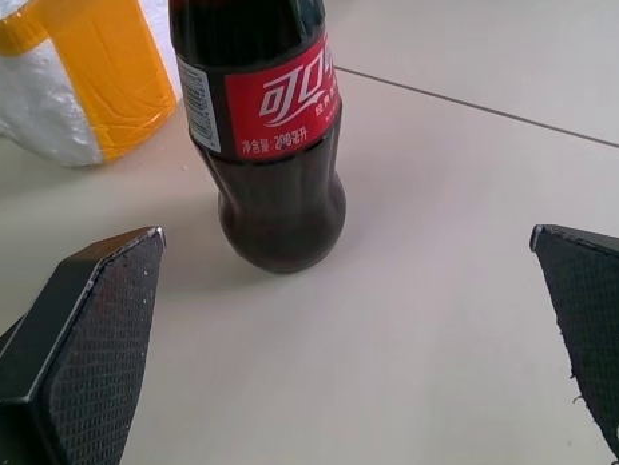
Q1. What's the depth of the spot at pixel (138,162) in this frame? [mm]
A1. 271 mm

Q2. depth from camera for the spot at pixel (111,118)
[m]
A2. 0.244 m

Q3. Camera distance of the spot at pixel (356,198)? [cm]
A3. 24.7 cm

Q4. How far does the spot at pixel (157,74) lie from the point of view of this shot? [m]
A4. 0.258 m

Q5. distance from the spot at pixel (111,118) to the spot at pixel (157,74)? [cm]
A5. 3.4 cm

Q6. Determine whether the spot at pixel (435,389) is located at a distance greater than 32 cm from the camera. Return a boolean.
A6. false

